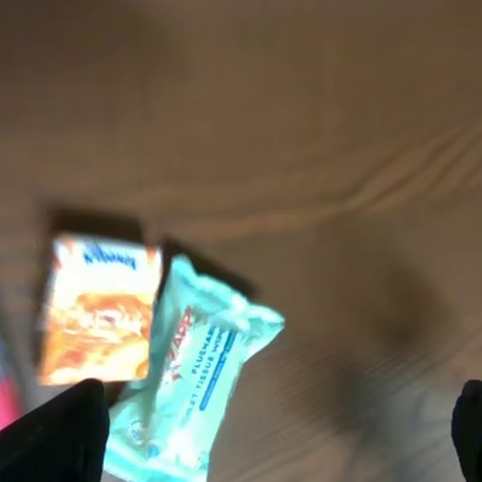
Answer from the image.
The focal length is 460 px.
[request] Should the end effector go left or right so it's aligned with the green packet?
[reply] Left
[request] By how much should the gripper move forward to bring its tips level with the green packet? No need to be exact.
[reply] About 14 cm
